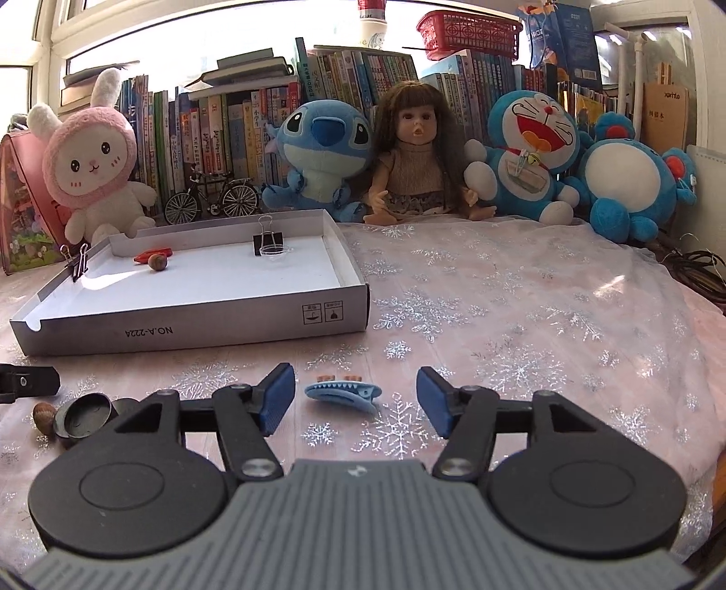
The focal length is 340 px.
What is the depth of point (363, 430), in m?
0.154
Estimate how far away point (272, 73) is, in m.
0.499
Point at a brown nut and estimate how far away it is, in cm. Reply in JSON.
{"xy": [157, 261], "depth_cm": 31.8}
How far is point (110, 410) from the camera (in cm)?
12.9
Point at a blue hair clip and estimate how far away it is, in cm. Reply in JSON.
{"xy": [354, 394], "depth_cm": 16.3}
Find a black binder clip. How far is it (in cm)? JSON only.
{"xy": [76, 265], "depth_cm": 27.6}
